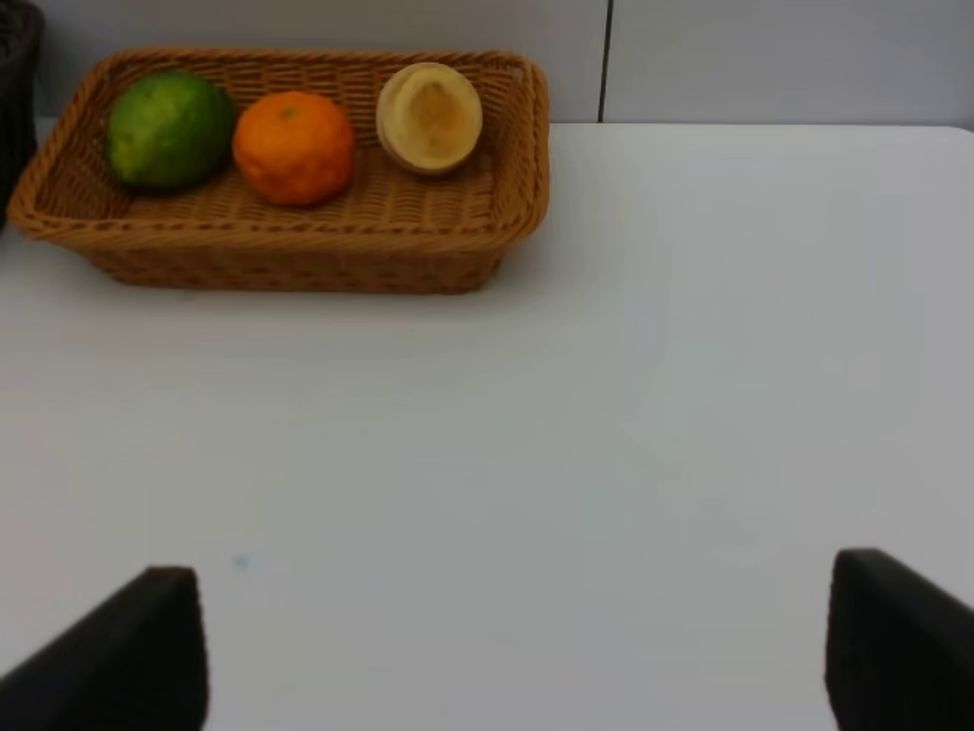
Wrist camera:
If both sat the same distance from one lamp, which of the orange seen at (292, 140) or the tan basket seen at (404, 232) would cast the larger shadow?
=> the tan basket
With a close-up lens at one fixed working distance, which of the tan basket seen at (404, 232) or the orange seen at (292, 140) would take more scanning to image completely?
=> the tan basket
